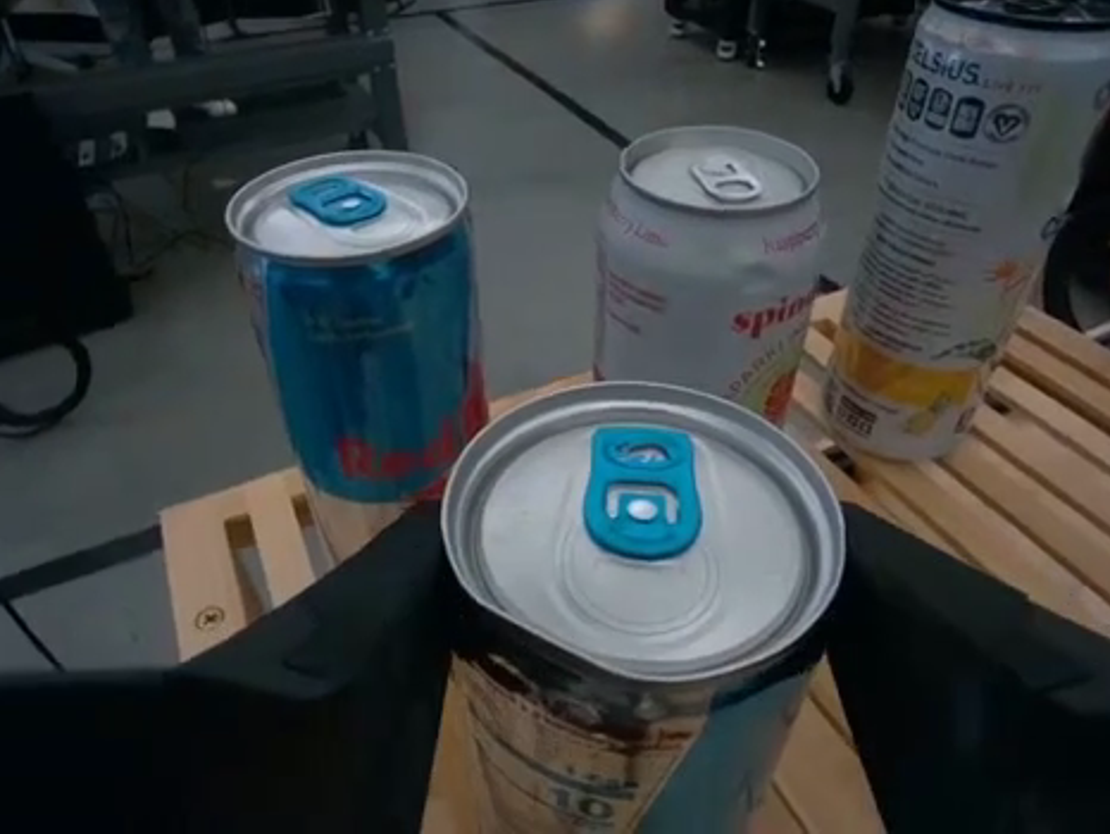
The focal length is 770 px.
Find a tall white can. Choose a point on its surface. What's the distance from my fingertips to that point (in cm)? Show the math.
Where the fingertips would meet: at (647, 547), depth ≈ 11.0 cm
Tall white can: at (975, 210), depth ≈ 22.2 cm
Forward = object depth - fingertip depth = 22.2 - 11.0 = 11.2 cm
Right of the fingertips ≈ 10.5 cm
Down from the fingertips ≈ -7.7 cm
Distance = √(forward² + right² + down²) = √(11.2² + 10.5² + (-7.7)²) = 17.2 cm
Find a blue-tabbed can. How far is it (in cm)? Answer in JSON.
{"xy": [639, 601], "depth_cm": 8.5}
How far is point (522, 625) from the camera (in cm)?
8.2
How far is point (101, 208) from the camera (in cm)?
227.5
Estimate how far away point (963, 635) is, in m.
0.07
